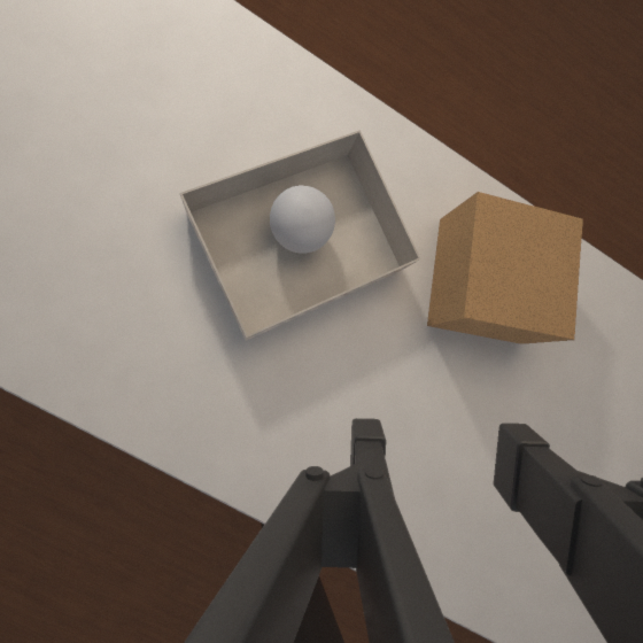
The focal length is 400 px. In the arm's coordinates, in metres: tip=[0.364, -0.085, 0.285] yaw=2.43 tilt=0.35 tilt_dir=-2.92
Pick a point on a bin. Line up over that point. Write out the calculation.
Bin: pixel (280, 272)
Spot straight below the gripper: (300, 392)
Error right in the image: about -0.028 m
Error up in the image: about 0.137 m
Image right, in the arm's axes = (cos(yaw), sin(yaw)) = (cos(2.43), sin(2.43)) = (-0.757, 0.653)
Image up, in the arm's axes = (-sin(yaw), cos(yaw)) = (-0.653, -0.757)
Move = error right * image right + error up * image up = -0.028 * (-0.757, 0.653) + 0.137 * (-0.653, -0.757) = (-0.068, -0.122) m
New position = tip + move = (0.364, -0.085) + (-0.068, -0.122) = (0.296, -0.207) m
Length of the move = sqrt((-0.068)^2 + (-0.122)^2) = 0.140 m
Lined up before the move (within 0.02 m)? 0.140 >= 0.02, so no
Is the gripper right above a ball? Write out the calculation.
Ball: pixel (302, 219)
Spot straight below the gripper: (300, 392)
Error right in the image: about -0.014 m
Error up in the image: about 0.177 m
Image right, in the arm's axes = (cos(yaw), sin(yaw)) = (cos(2.43), sin(2.43)) = (-0.757, 0.653)
Image up, in the arm's axes = (-sin(yaw), cos(yaw)) = (-0.653, -0.757)
Move = error right * image right + error up * image up = -0.014 * (-0.757, 0.653) + 0.177 * (-0.653, -0.757) = (-0.105, -0.143) m
New position = tip + move = (0.364, -0.085) + (-0.105, -0.143) = (0.259, -0.228) m
Length of the move = sqrt((-0.105)^2 + (-0.143)^2) = 0.177 m
Lined up (within 0.02 m)? 0.177 >= 0.02, so no
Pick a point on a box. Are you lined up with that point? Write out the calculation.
Box: pixel (506, 271)
Spot straight below the gripper: (300, 392)
Error right in the image: about 0.207 m
Error up in the image: about 0.137 m
Image right, in the arm's axes = (cos(yaw), sin(yaw)) = (cos(2.43), sin(2.43)) = (-0.757, 0.653)
Image up, in the arm's axes = (-sin(yaw), cos(yaw)) = (-0.653, -0.757)
Move = error right * image right + error up * image up = 0.207 * (-0.757, 0.653) + 0.137 * (-0.653, -0.757) = (-0.246, 0.031) m
New position = tip + move = (0.364, -0.085) + (-0.246, 0.031) = (0.118, -0.054) m
Length of the move = sqrt((-0.246)^2 + 0.031^2) = 0.248 m
Lined up (within 0.02 m)? 0.248 >= 0.02, so no
